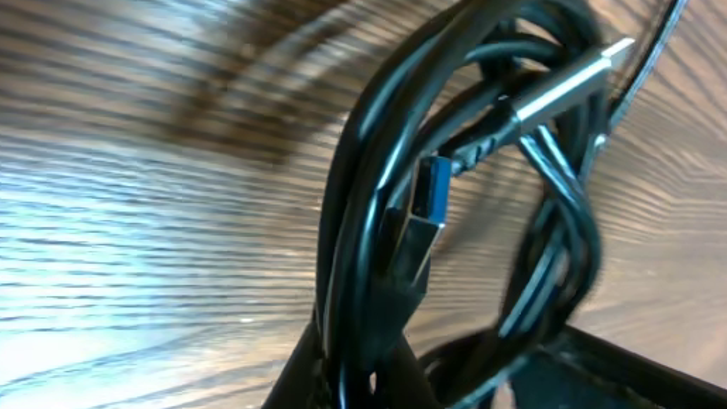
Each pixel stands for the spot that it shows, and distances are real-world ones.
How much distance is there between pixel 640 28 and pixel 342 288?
0.516 feet

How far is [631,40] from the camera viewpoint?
0.501 ft

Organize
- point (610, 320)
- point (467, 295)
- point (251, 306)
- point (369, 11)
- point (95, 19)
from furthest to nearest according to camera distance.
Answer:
point (610, 320)
point (467, 295)
point (251, 306)
point (369, 11)
point (95, 19)

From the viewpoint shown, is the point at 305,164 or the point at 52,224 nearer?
the point at 52,224

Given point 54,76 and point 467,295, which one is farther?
point 467,295

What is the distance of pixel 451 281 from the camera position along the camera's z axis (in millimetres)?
184

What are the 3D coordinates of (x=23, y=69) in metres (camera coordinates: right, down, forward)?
(-0.063, -0.025, 0.083)

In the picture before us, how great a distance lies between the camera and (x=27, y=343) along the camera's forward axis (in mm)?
110

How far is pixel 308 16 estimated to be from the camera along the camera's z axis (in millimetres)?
104

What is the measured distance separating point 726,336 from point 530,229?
1.424 ft

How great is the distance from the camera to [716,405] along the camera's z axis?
0.481ft

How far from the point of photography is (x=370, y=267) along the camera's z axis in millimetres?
78

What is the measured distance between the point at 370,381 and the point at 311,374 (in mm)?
13

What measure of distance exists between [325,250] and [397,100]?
29 mm

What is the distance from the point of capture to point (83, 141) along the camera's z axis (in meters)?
0.09

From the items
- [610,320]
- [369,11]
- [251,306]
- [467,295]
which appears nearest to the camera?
[369,11]

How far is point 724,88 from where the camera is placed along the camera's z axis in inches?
8.55

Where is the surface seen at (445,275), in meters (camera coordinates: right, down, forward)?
(0.032, 0.028, 0.180)

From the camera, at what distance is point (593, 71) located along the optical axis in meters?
0.10

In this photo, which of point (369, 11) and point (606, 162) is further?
point (606, 162)

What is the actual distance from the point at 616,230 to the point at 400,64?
200mm

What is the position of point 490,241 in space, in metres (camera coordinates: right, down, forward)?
(0.051, 0.015, 0.184)

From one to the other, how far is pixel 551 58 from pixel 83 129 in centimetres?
10.1
